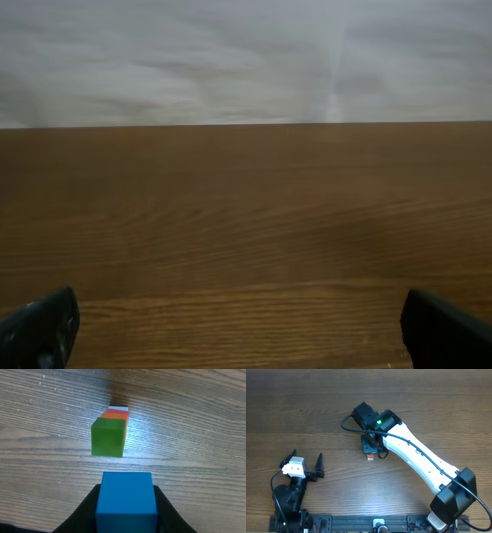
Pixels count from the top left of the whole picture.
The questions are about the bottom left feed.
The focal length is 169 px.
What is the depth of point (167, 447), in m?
0.244
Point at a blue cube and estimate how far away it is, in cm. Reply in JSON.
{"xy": [126, 501], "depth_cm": 7.4}
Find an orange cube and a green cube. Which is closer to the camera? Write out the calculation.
Orange cube: pixel (115, 414), depth ≈ 16.7 cm
Green cube: pixel (108, 437), depth ≈ 13.3 cm
Depths: 13.3 < 16.7
Closer: green cube
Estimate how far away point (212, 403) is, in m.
0.219
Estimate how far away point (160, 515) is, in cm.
6.8
